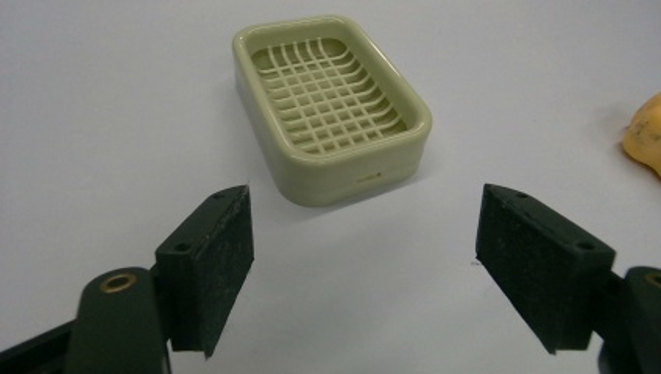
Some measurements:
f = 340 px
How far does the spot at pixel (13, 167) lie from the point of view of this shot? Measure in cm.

17.8

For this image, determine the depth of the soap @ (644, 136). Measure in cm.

20.2

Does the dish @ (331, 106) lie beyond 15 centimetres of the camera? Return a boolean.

True

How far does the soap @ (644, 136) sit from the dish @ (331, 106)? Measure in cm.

18.9

